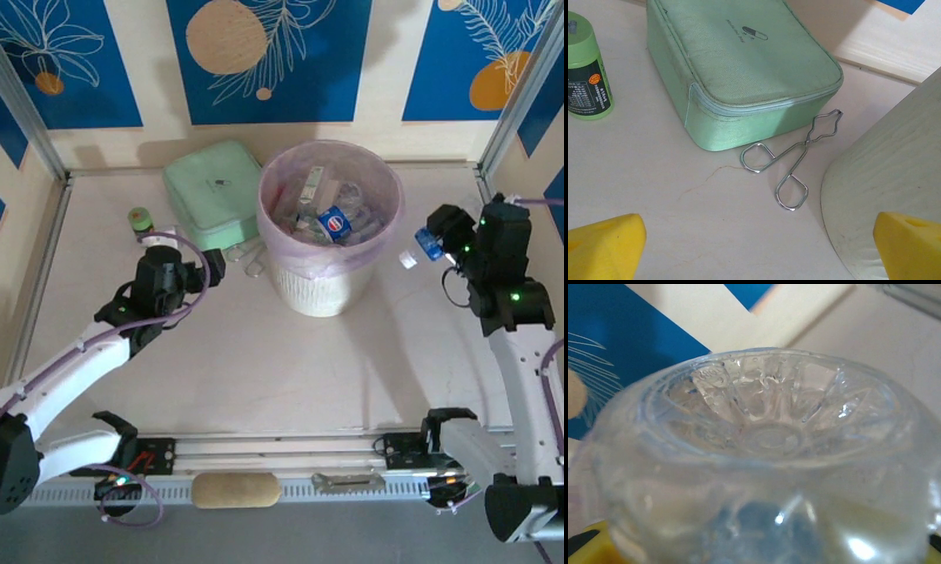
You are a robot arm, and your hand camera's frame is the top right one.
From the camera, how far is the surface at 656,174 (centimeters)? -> 26.4
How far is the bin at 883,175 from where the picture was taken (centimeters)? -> 21.5
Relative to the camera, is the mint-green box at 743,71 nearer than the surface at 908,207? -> No.
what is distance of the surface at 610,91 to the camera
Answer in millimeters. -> 276
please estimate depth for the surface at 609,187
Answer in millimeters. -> 242
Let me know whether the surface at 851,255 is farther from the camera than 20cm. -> Yes.
